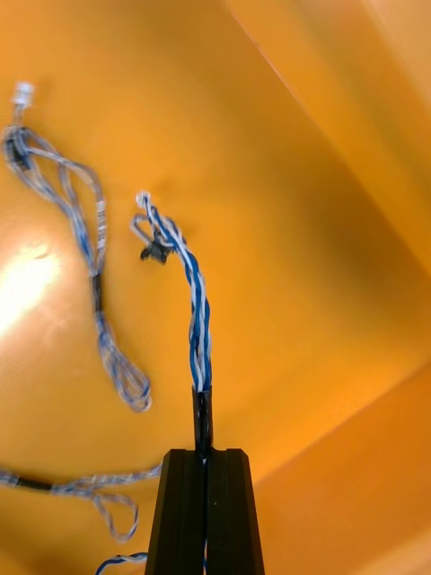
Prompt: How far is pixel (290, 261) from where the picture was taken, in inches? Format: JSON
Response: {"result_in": 6.6}

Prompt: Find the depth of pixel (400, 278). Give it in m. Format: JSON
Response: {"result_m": 0.172}

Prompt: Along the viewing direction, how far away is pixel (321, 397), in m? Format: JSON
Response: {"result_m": 0.192}

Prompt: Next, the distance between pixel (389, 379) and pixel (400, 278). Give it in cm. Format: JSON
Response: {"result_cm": 5.6}

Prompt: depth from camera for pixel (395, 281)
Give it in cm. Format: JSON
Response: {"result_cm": 17.3}

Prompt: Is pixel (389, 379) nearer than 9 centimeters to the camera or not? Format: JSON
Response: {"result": false}

